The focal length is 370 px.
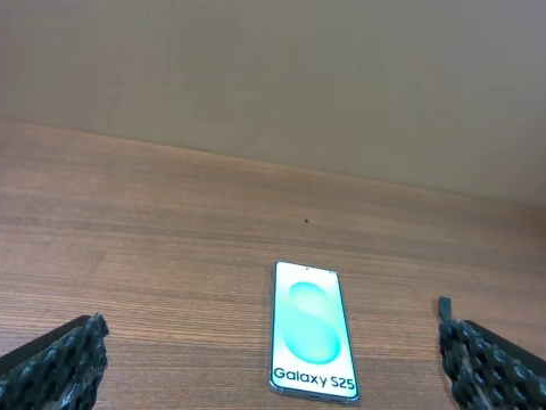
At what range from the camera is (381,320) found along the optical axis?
359mm

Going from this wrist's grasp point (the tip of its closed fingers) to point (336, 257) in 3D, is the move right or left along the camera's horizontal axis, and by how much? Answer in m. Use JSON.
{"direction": "right", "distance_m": 0.074}

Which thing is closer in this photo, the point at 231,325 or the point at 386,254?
the point at 231,325

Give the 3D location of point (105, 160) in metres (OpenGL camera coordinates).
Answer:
(-0.234, 0.063, -0.518)

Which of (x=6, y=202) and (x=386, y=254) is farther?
(x=386, y=254)

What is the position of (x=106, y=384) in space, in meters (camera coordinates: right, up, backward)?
(-0.113, -0.122, -0.250)

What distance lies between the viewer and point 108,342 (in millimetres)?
278

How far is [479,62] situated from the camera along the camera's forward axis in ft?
1.89

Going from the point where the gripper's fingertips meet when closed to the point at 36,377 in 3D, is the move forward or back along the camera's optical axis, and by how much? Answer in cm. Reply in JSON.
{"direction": "back", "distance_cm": 2.2}

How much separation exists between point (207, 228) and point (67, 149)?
253 mm

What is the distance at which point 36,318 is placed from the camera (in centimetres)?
28.2

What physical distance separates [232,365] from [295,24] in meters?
0.46

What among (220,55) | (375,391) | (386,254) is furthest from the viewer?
(220,55)

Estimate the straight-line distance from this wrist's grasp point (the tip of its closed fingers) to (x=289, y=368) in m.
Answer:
0.21

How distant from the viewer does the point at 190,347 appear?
28.8 cm

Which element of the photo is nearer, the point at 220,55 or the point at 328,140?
the point at 220,55

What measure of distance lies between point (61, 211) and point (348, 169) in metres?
0.45

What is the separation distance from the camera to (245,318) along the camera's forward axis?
1.070ft

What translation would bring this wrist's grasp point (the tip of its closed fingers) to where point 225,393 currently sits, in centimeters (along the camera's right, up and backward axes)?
(-3.5, -10.1, -16.8)

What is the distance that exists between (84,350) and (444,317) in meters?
0.38

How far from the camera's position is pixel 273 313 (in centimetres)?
33.0

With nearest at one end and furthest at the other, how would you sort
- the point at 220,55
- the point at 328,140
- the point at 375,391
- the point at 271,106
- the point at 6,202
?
the point at 375,391 < the point at 6,202 < the point at 220,55 < the point at 271,106 < the point at 328,140

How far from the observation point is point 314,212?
517 mm

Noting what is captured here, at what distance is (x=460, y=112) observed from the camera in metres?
0.62

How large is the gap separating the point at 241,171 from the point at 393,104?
27.1cm

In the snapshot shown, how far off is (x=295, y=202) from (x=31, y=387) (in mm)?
465

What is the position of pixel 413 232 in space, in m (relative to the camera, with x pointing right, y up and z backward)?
(0.203, -0.040, -0.527)
